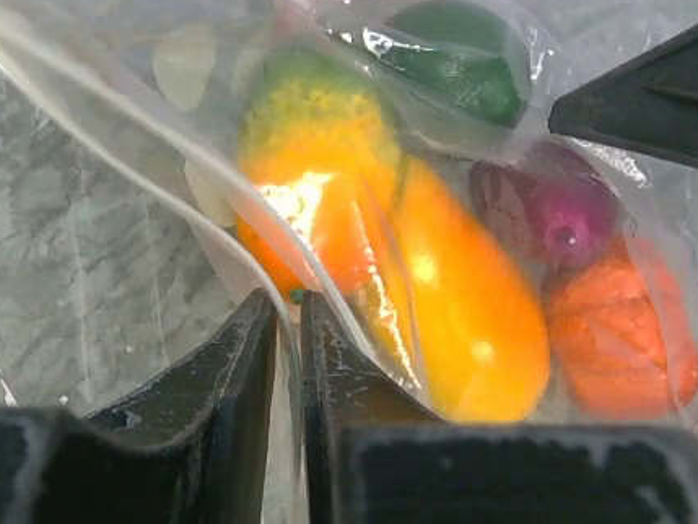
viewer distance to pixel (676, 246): 38.4 centimeters.
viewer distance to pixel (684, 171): 41.1 centimeters.
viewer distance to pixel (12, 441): 3.4 centimeters.
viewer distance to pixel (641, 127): 23.8 centimeters.
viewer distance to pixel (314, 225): 19.8 centimeters.
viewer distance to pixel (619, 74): 23.6 centimeters.
